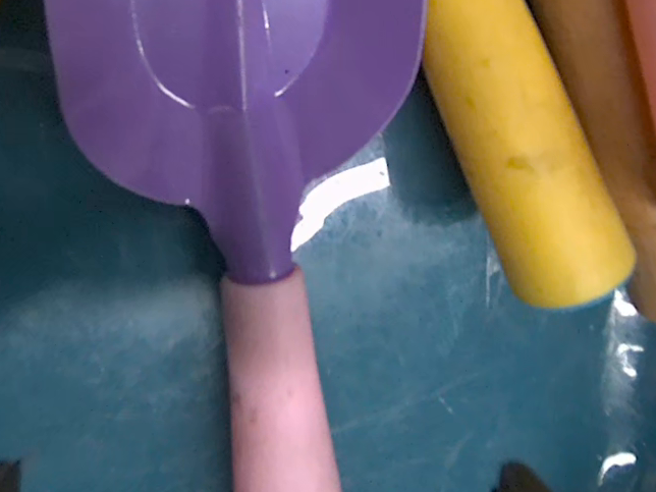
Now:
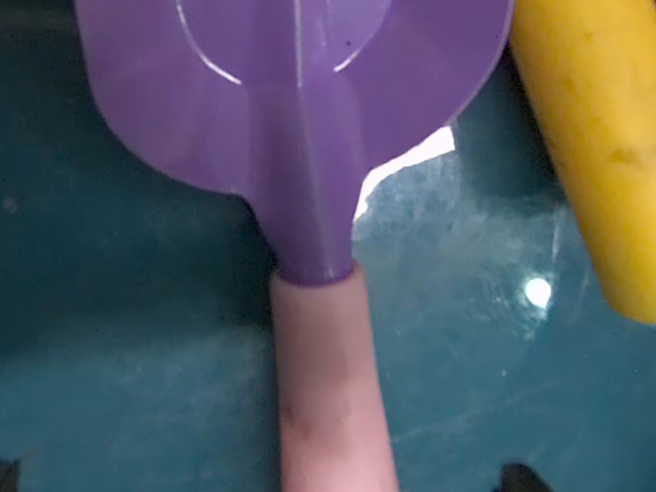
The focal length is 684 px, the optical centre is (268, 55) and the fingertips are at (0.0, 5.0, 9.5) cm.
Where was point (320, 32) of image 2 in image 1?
[261, 61]
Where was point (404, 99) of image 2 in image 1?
[335, 118]
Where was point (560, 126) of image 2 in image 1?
[466, 139]
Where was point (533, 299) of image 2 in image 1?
[455, 298]
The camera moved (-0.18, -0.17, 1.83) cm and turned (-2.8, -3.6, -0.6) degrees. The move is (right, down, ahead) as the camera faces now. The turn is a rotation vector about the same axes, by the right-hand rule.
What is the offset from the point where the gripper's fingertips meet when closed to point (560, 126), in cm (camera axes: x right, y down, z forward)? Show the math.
In image 1: (466, 139)
Lens distortion: small
With the camera's turn undone = (466, 139) rotated by (2.8, 3.6, 0.6) degrees = (512, 109)
Parallax in x = 512 − 560 = -48 px
Pixels from centre = 512 − 268 = 244 px
Depth = (focal length × move right − pixels from centre × move ahead) ÷ parallax = (684 × (-0.18) − 244 × 1.83) ÷ (-48) = (-123.12 − 446.52) ÷ (-48) = -569.64 ÷ (-48) = 11.9 cm
Right of the camera = (x − centre x) × depth ÷ focal length = (560 − 268) × 11.9 ÷ 684 = 5.1 cm
Down from the camera = (y − centre y) × depth ÷ focal length = (126 − 55) × 11.9 ÷ 684 = 1.2 cm
Offset = (right, down, depth) − fingertips = (5.1, 1.2, 11.9) − (0.0, 5.0, 9.5) = (5.1, -3.8, 2.4) cm
Would closing now pinch that exact spot? no
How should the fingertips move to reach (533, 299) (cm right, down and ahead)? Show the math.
In image 1: (455, 298)
Lens distortion: small
With the camera's turn undone = (455, 298) rotated by (2.8, 3.6, 0.6) degrees = (496, 267)
Parallax in x = 496 − 533 = -37 px
Pixels from centre = 496 − 268 = 228 px
Depth = (focal length × move right − pixels from centre × move ahead) ÷ parallax = (684 × (-0.18) − 228 × 1.83) ÷ (-37) = (-123.12 − 417.24) ÷ (-37) = -540.36 ÷ (-37) = 14.6 cm
Right of the camera ≈ 5.7 cm
Down from the camera ≈ 4.9 cm
Offset = (right, down, depth) − fingertips = (5.7, 4.9, 14.6) − (0.0, 5.0, 9.5) = (5.7, -0.1, 5.1) cm
Would closing now pinch that exact spot? no
